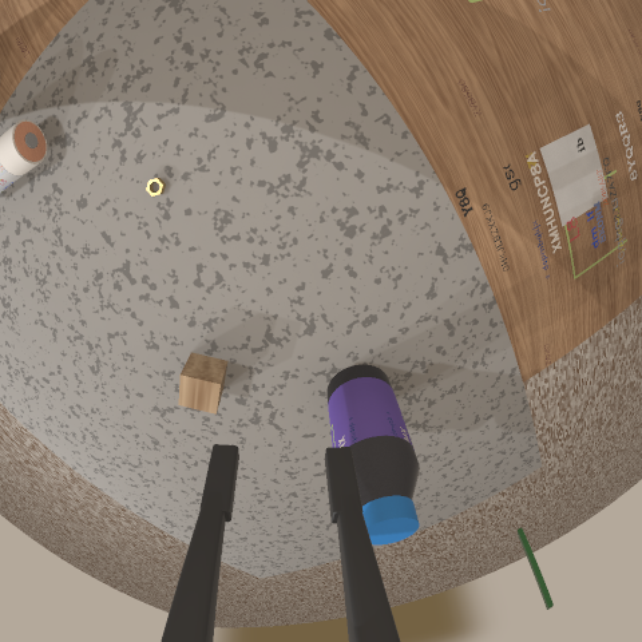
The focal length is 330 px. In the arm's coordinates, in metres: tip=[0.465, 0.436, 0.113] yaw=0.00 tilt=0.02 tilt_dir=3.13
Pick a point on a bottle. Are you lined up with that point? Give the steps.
Bottle: at (376, 450)
Spot straight below the gripper: (287, 342)
Gap right in the picture ≈ 0.048 m
Gap up in the picture ≈ -0.016 m
Picture right, in the arm's axes = (cos(yaw), sin(yaw)) = (cos(0.00), sin(0.00)) = (1.000, 0.000)
Picture up, in the arm's axes = (-sin(yaw), cos(yaw)) = (0.000, 1.000)
Move = gap right × picture right + gap up × picture up = 0.048 × (1.000, 0.000) + (-0.016) × (0.000, 1.000) = (0.048, -0.016) m
Target = tip + move = (0.465, 0.436) + (0.048, -0.016) = (0.513, 0.420) m
Length of the move = √(0.048² + (-0.016)²) = 0.051 m
Lined up (within 0.02 m)? 0.051 ≥ 0.02, so no
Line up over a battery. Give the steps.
Battery: at (6, 161)
Spot straight below the gripper: (287, 342)
Gap right in the picture ≈ -0.173 m
Gap up in the picture ≈ 0.133 m
Picture right, in the arm's axes = (cos(yaw), sin(yaw)) = (cos(0.00), sin(0.00)) = (1.000, 0.000)
Picture up, in the arm's axes = (-sin(yaw), cos(yaw)) = (0.000, 1.000)
Move = gap right × picture right + gap up × picture up = -0.173 × (1.000, 0.000) + 0.133 × (0.000, 1.000) = (-0.173, 0.133) m
Target = tip + move = (0.465, 0.436) + (-0.173, 0.133) = (0.292, 0.569) m
Length of the move = √((-0.173)² + 0.133²) = 0.218 m
Lined up to begin with (within 0.02 m)? 0.218 ≥ 0.02, so no
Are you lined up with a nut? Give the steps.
Nut: at (161, 186)
Spot straight below the gripper: (287, 342)
Gap right in the picture ≈ -0.075 m
Gap up in the picture ≈ 0.102 m
Picture right, in the arm's axes = (cos(yaw), sin(yaw)) = (cos(0.00), sin(0.00)) = (1.000, 0.000)
Picture up, in the arm's axes = (-sin(yaw), cos(yaw)) = (0.000, 1.000)
Move = gap right × picture right + gap up × picture up = -0.075 × (1.000, 0.000) + 0.102 × (0.000, 1.000) = (-0.075, 0.102) m
Target = tip + move = (0.465, 0.436) + (-0.075, 0.102) = (0.390, 0.538) m
Length of the move = √((-0.075)² + 0.102²) = 0.127 m
Lined up (within 0.02 m)? 0.127 ≥ 0.02, so no
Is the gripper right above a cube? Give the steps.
Cube: at (202, 383)
Spot straight below the gripper: (287, 342)
Gap right in the picture ≈ -0.053 m
Gap up in the picture ≈ -0.016 m
Picture right, in the arm's axes = (cos(yaw), sin(yaw)) = (cos(0.00), sin(0.00)) = (1.000, 0.000)
Picture up, in the arm's axes = (-sin(yaw), cos(yaw)) = (0.000, 1.000)
Move = gap right × picture right + gap up × picture up = -0.053 × (1.000, 0.000) + (-0.016) × (0.000, 1.000) = (-0.053, -0.016) m
Target = tip + move = (0.465, 0.436) + (-0.053, -0.016) = (0.412, 0.420) m
Length of the move = √((-0.053)² + (-0.016)²) = 0.055 m
Lined up (within 0.02 m)? 0.055 ≥ 0.02, so no
